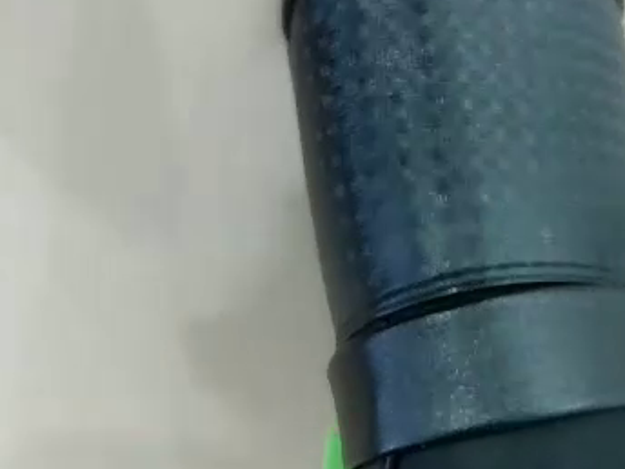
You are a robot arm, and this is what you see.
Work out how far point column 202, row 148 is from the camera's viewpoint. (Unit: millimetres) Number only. 223
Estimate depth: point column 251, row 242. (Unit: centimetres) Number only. 23.1
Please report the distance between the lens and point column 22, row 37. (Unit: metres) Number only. 0.215
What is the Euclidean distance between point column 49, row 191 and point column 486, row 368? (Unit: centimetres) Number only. 18.5
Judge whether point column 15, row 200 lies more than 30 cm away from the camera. no
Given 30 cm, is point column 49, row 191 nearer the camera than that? yes
